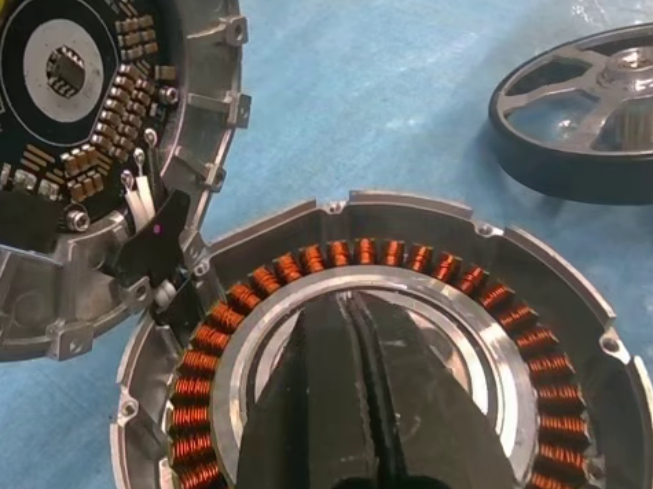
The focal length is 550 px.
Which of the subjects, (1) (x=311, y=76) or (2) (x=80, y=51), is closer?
(2) (x=80, y=51)

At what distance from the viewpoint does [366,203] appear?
12.8cm

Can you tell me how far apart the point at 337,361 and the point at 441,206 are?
6.1cm

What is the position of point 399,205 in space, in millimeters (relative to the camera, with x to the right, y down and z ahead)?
(16, -9, 127)

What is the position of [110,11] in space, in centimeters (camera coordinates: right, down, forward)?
(-3.8, -4.1, 9.3)

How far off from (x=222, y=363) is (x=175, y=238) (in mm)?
28

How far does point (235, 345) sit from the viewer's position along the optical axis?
0.11 meters

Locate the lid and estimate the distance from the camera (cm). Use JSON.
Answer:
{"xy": [21, 106], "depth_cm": 8.1}

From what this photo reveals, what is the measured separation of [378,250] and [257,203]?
0.06 meters

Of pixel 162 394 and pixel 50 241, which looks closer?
pixel 50 241

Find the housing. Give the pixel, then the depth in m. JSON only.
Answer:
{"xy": [392, 396], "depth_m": 0.067}

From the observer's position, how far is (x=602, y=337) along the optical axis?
106mm

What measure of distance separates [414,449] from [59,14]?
3.30 inches

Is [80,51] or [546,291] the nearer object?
[80,51]

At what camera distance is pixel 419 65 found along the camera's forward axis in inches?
8.89

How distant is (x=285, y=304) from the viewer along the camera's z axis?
0.381ft

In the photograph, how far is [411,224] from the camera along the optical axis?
127 mm

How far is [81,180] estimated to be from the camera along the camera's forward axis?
0.09 meters

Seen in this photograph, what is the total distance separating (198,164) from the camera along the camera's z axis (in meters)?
0.11
